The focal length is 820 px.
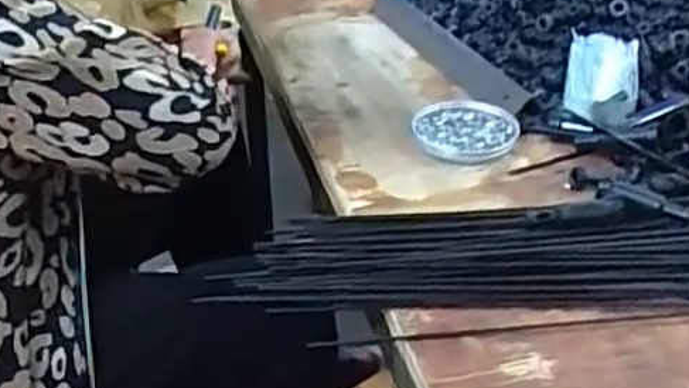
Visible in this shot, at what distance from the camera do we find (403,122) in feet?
2.467

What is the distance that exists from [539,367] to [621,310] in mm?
78

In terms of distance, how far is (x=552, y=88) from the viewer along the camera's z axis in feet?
2.458

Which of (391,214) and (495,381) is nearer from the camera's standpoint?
(495,381)

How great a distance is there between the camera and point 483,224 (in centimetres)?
60.1

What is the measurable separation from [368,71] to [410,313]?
366mm

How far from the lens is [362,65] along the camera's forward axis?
848mm

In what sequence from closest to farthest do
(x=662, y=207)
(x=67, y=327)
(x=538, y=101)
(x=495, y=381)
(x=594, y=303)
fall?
(x=495, y=381)
(x=594, y=303)
(x=662, y=207)
(x=67, y=327)
(x=538, y=101)

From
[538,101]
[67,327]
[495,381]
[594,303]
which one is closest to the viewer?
[495,381]

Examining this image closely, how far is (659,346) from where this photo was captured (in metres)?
0.509

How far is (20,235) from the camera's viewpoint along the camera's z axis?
0.641m

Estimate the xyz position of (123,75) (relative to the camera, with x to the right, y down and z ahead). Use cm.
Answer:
(-14.9, -8.0, 54.6)

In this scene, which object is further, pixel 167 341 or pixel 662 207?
pixel 167 341

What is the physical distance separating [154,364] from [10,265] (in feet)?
0.484

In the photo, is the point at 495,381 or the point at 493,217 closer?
the point at 495,381

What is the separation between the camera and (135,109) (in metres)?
0.551

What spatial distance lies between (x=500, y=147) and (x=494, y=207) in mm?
87

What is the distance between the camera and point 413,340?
51.0cm

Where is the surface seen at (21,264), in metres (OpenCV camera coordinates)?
(-0.260, 0.056, 0.646)

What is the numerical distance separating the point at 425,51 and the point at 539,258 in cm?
35.9

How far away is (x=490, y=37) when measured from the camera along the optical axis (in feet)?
2.824

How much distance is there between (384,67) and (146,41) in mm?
337

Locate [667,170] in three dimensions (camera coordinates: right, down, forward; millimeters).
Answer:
(248, -18, 647)
